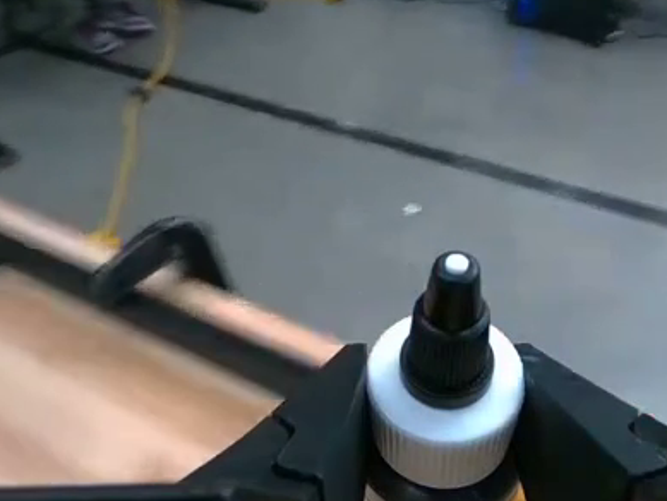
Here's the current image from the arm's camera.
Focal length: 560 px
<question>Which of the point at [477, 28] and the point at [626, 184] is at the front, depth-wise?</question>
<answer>point at [626, 184]</answer>
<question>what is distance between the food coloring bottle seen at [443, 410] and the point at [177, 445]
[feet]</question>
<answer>0.8</answer>
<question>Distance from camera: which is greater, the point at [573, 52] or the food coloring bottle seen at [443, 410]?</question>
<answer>point at [573, 52]</answer>
